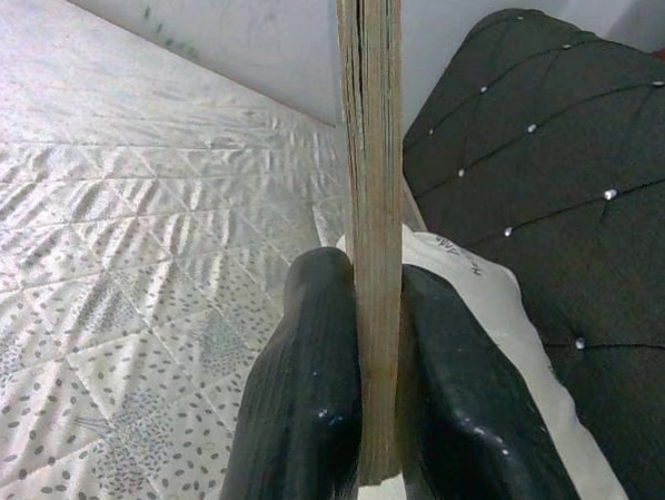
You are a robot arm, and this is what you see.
> Checking: how far is the surface at (598, 391) from my camera right now? Use meters. Tell me briefly.
It's 0.636 m away.
> What's the 3D distance the surface at (455, 252) to the surface at (121, 67)? Use meters. Tell me briefly.
roughly 0.868 m
> Camera distance of the surface at (99, 317)? Use meters. Tell me briefly.
It's roughly 0.532 m from the lens.
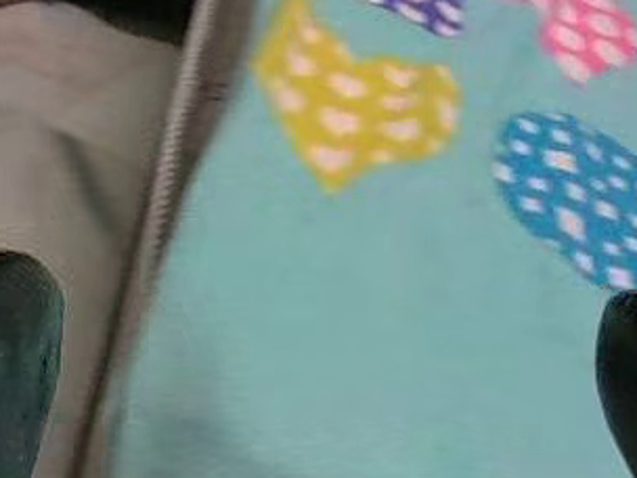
> Checking: how far is the surface at (556, 321) from my camera right now? Use meters. Tell me briefly.
It's 0.383 m away.
> What's the 3D distance the surface at (231, 202) to the surface at (24, 470)? Use meters. Tell me briefly.
roughly 0.263 m
> Camera distance of the surface at (95, 11)? Use meters. Tell me briefly.
It's roughly 1.062 m from the lens.
